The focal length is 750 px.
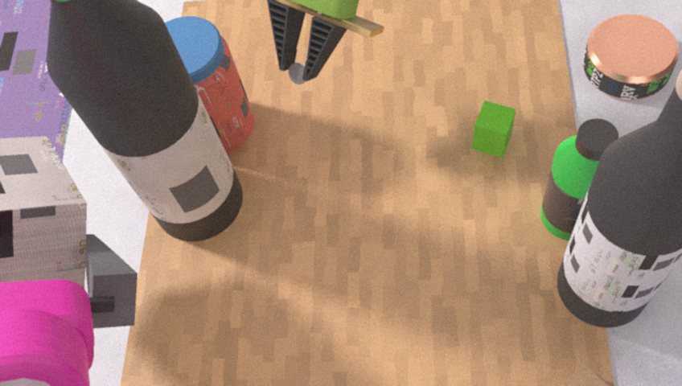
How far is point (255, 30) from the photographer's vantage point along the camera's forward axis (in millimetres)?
826

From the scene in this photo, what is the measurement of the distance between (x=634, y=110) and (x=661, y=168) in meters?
0.311

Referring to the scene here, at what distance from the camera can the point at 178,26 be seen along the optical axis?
665 mm

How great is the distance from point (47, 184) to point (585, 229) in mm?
386

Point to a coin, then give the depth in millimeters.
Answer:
[297, 73], 664 millimeters

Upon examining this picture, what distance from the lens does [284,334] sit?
0.655 meters

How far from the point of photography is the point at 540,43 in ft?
2.539

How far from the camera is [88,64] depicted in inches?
19.38

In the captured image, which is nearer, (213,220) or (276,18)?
(276,18)

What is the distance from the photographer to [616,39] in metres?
0.726

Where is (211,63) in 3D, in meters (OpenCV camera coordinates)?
(-0.111, -0.111, 0.644)

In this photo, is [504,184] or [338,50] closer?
[504,184]

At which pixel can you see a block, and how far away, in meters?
(493, 129), 0.682 meters

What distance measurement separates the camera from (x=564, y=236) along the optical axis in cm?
66.1

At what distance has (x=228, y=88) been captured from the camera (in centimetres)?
67.9

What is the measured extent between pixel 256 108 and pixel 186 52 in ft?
0.453

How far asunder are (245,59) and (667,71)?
425mm

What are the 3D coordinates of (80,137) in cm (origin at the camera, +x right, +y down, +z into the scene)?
(-27.5, -5.9, 78.7)

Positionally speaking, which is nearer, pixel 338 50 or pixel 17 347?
pixel 17 347
